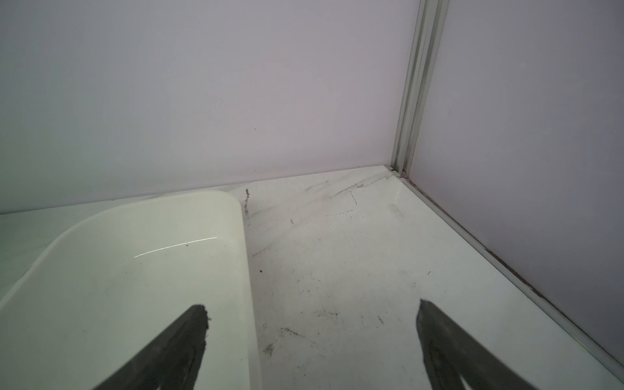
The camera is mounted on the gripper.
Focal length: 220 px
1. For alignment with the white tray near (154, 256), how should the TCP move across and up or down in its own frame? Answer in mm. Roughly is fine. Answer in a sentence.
The sideways and vertical offset from the gripper's axis to the white tray near (154, 256) is 181 mm to the left and 98 mm down.
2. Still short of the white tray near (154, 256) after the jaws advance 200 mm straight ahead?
no
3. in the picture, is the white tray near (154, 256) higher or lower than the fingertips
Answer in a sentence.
In the picture, the white tray near (154, 256) appears higher than the fingertips.
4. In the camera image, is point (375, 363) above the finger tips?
No.
